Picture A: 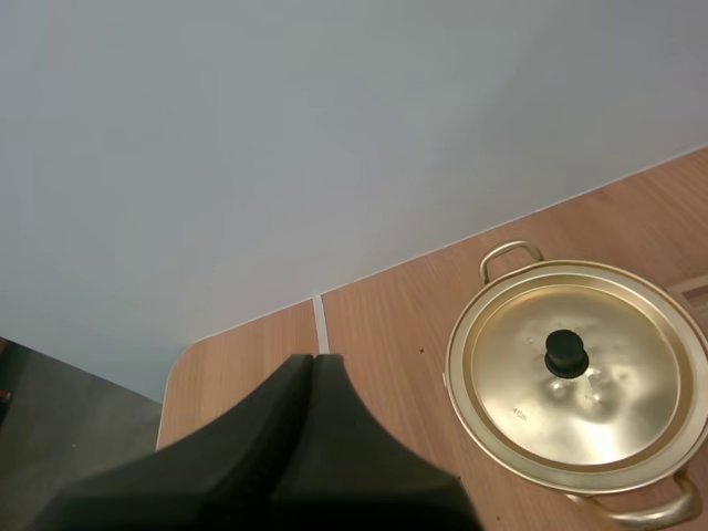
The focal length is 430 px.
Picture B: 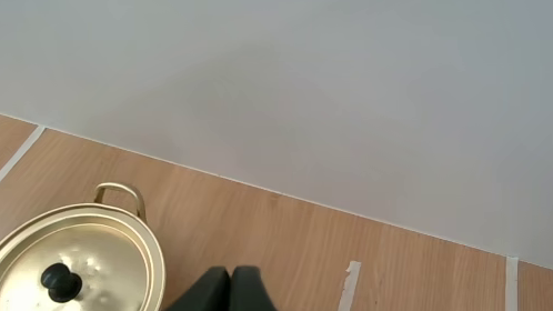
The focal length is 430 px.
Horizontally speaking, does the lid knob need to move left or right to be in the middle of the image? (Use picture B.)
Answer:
Right
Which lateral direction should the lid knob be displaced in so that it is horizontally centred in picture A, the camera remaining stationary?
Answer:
Left
